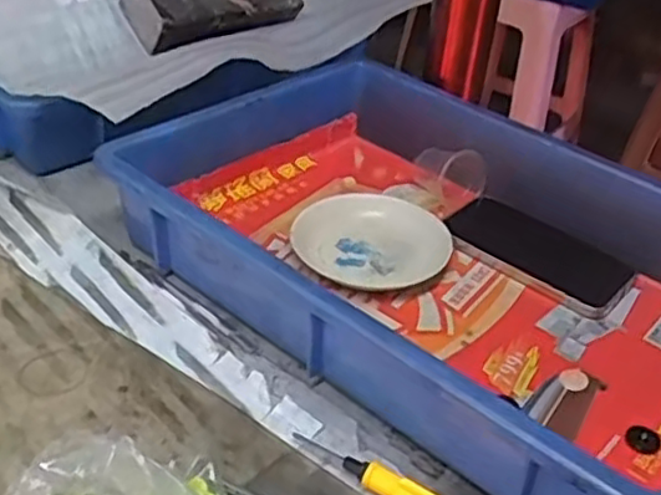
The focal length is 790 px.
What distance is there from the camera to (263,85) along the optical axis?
2.127 ft

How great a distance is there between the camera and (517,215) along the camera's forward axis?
0.63 metres

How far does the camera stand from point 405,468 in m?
0.45

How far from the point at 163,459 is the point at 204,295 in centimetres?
13.6

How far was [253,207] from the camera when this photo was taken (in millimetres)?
637

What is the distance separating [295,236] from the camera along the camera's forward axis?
584mm

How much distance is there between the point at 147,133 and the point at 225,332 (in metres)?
0.16

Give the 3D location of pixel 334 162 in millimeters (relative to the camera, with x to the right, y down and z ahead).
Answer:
(4, -77, 711)

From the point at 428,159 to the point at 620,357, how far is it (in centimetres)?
23.7

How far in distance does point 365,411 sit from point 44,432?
182mm

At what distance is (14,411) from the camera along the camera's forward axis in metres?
0.46

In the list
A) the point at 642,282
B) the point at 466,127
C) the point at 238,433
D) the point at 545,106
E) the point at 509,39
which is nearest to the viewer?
the point at 238,433

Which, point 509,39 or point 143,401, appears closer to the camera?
point 143,401

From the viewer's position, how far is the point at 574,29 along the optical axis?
1.56 metres

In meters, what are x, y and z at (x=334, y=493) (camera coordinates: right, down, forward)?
(0.002, 0.132, 0.429)

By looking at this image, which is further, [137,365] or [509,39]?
[509,39]

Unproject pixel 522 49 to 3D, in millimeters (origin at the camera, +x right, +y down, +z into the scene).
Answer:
(416, -430, 1694)

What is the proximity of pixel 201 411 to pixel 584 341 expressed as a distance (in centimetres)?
25.9

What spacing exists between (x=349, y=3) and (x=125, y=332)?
0.48 meters

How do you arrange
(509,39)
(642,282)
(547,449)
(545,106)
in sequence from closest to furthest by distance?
1. (547,449)
2. (642,282)
3. (509,39)
4. (545,106)

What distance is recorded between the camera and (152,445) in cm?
45.0

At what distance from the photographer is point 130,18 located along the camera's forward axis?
0.68 m

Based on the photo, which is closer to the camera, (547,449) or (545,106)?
(547,449)
